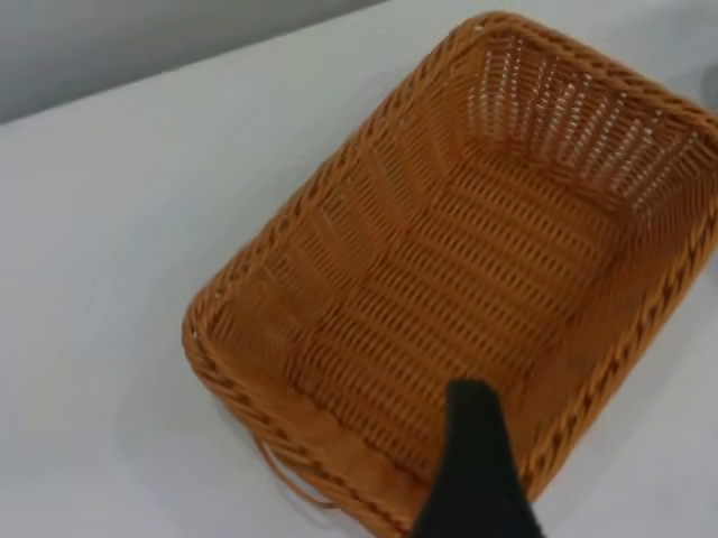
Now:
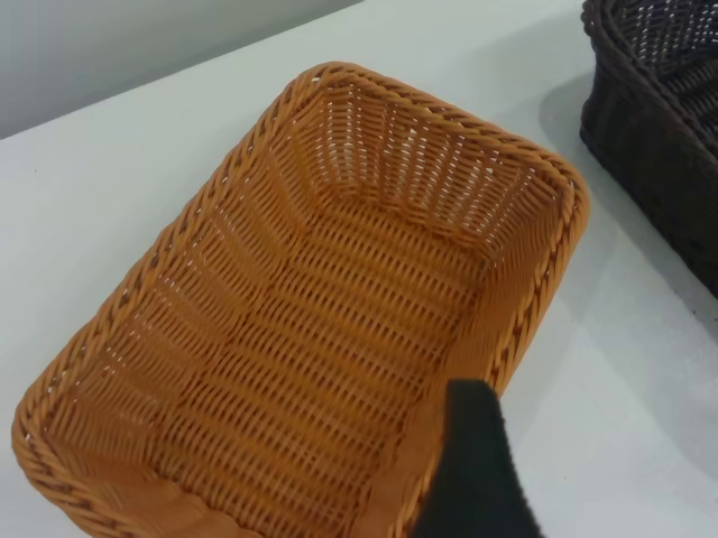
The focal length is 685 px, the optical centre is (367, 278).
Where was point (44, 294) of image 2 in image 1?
[202, 217]
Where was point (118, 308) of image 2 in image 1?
[278, 231]
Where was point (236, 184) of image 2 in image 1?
[392, 125]
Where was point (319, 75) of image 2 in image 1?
[482, 24]
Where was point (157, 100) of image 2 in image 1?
[314, 45]
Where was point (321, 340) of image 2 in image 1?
[455, 285]
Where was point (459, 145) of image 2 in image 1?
[619, 102]
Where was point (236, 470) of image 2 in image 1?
[367, 395]
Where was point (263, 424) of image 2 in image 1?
[394, 357]
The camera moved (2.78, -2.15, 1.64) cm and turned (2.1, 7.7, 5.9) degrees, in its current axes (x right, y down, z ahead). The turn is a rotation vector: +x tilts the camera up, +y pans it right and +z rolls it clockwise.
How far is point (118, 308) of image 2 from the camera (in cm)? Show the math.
Match in image 1: (278, 231)
Lens distortion: small
Without the rotation = (278, 231) rotated by (-2.1, -7.7, -5.9) degrees = (179, 270)
Disparity in x = 179 - 118 = 61 px
Pixels from centre = 179 - 367 = -188 px
Depth = (focal length * move right - pixels from centre * move ahead) / disparity = (685 * 2.78 - (-188) * 1.64) / 61 = (1904.3 - (-308.32)) / 61 = 2212.62 / 61 = 36.3 cm
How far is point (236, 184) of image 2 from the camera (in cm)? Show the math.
Match in image 1: (392, 125)
Lens distortion: small
Without the rotation = (392, 125) rotated by (-2.1, -7.7, -5.9) degrees = (285, 153)
Disparity in x = 285 - 236 = 49 px
Pixels from centre = 285 - 367 = -82 px
Depth = (focal length * move right - pixels from centre * move ahead) / disparity = (685 * 2.78 - (-82) * 1.64) / 49 = (1904.3 - (-134.48)) / 49 = 2038.78 / 49 = 41.6 cm
